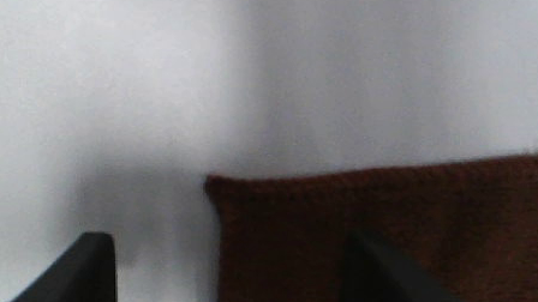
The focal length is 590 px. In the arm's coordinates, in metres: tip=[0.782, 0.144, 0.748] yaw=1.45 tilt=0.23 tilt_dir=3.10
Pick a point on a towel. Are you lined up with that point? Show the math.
Towel: pixel (494, 247)
Where the gripper would land: (226, 250)
Error right in the picture ≈ 0.059 m
Error up in the picture ≈ 0.002 m
Picture right, in the arm's axes = (cos(yaw), sin(yaw)) = (cos(1.45), sin(1.45)) = (0.121, 0.993)
Picture up, in the arm's axes = (-sin(yaw), cos(yaw)) = (-0.993, 0.121)
Move = error right × picture right + error up × picture up = 0.059 × (0.121, 0.993) + 0.002 × (-0.993, 0.121) = (0.005, 0.059) m
Goal = tip + move = (0.782, 0.144) + (0.005, 0.059) = (0.787, 0.203) m
Distance to move = √(0.005² + 0.059²) = 0.059 m
Lined up (within 0.02 m)? 0.059 ≥ 0.02, so no
